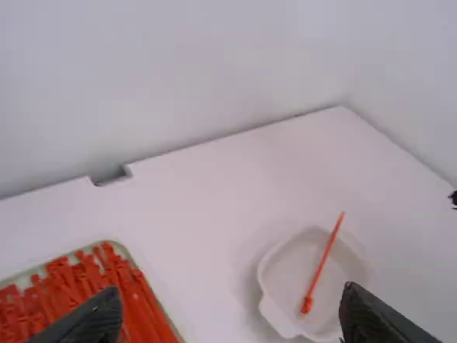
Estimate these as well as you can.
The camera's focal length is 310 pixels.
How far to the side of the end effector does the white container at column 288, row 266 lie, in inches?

Roughly 3.7 inches right for the white container at column 288, row 266.

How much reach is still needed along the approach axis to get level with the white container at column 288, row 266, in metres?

Around 0.313 metres forward.

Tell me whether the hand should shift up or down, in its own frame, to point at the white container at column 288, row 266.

For pointing at the white container at column 288, row 266, the required vertical shift in the gripper frame is down.

